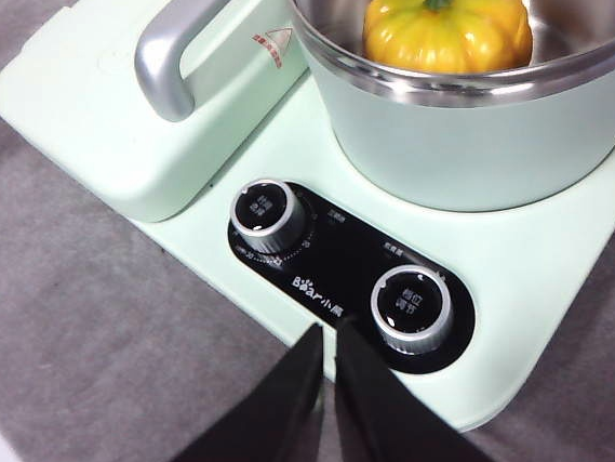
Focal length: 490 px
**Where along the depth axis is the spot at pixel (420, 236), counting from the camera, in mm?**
About 231 mm.

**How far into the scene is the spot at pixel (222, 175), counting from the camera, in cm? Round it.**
About 28 cm.

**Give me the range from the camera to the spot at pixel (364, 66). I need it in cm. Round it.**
About 17 cm.

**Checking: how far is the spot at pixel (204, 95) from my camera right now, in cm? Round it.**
About 26 cm.

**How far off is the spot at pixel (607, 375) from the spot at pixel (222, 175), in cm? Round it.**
About 22 cm.

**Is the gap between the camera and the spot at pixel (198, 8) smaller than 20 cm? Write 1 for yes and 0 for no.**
0

